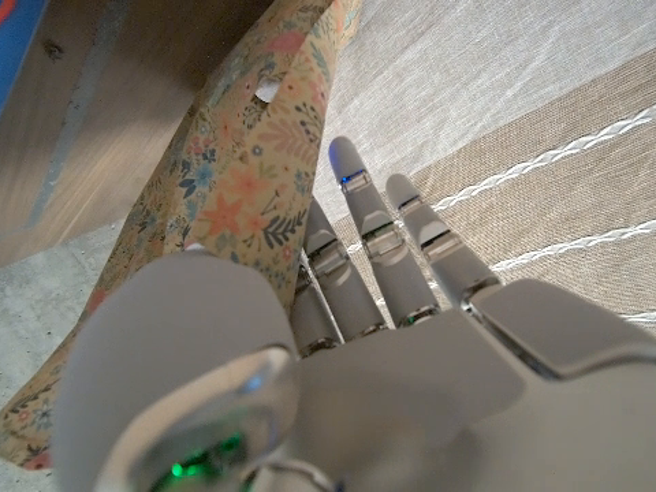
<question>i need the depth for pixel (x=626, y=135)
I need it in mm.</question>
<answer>It's 313 mm away.</answer>
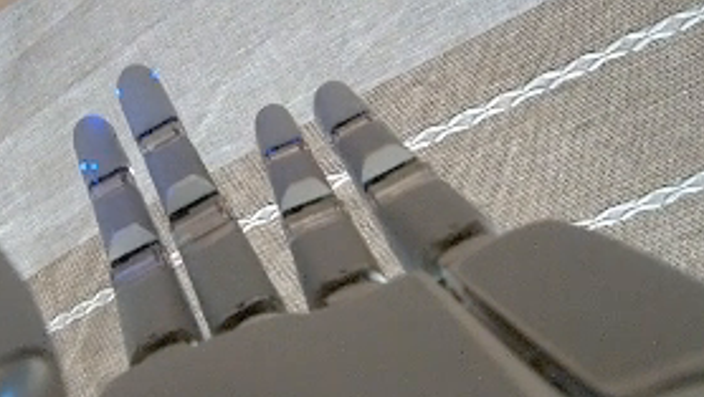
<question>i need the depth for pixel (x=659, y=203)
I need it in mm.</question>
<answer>It's 508 mm away.</answer>
